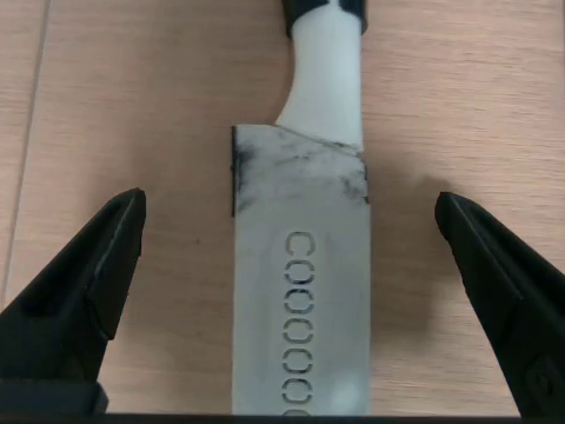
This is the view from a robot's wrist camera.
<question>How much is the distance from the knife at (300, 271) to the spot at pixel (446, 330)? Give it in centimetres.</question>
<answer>approx 6.5 centimetres</answer>
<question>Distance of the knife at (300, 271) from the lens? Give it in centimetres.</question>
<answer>The knife at (300, 271) sits about 12.5 centimetres away.</answer>
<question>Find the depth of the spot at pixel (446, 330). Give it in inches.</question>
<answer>I'd estimate 5.8 inches.</answer>
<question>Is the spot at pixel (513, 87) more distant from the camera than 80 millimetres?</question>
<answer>Yep.</answer>
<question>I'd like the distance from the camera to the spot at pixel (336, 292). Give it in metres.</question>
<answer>Estimated at 0.125 metres.</answer>
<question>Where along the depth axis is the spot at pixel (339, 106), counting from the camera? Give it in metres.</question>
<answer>Around 0.141 metres.</answer>
